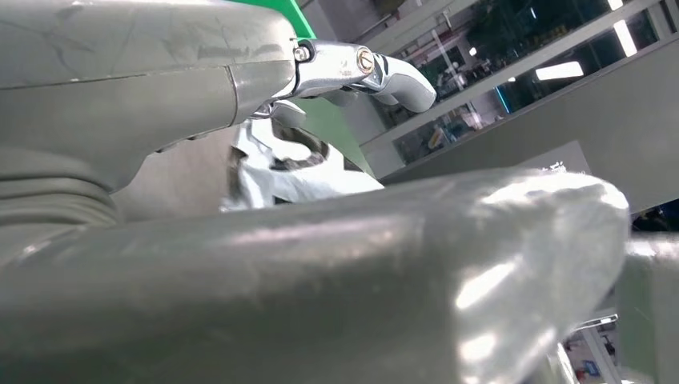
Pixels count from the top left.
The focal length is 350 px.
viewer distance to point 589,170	37 cm
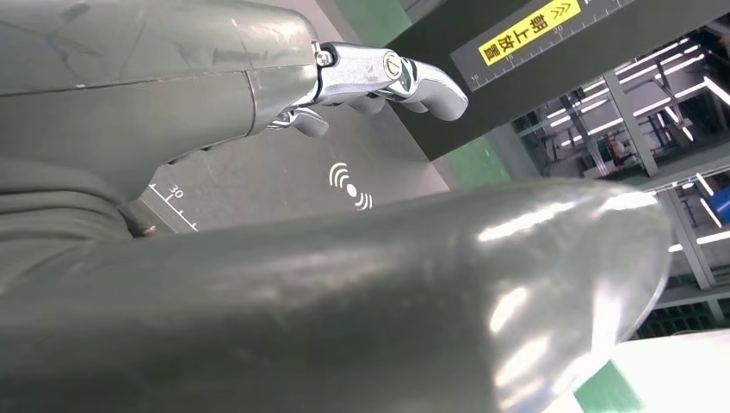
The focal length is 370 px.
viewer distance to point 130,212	20 cm
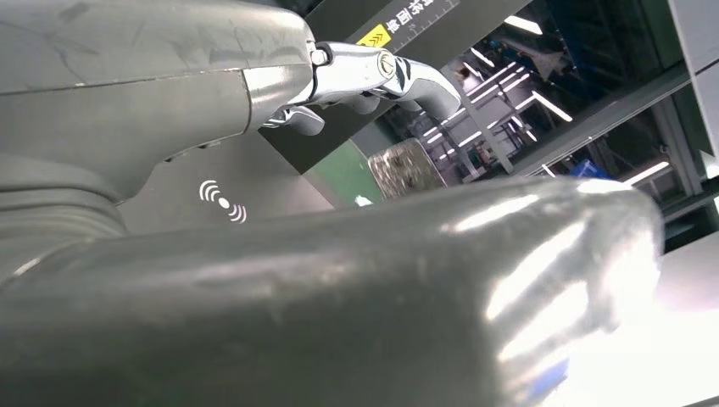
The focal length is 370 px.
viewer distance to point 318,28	43 cm
